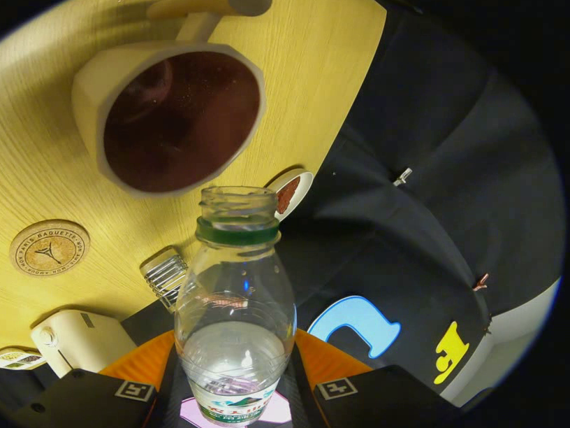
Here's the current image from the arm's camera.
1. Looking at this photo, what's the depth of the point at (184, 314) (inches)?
3.4 inches
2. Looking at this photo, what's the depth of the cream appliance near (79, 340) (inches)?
6.1 inches
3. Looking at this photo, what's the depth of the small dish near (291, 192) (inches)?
21.1 inches
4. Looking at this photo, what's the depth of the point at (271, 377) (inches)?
3.4 inches
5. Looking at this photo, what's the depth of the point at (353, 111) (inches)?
33.2 inches
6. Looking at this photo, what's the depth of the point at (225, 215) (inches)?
3.4 inches
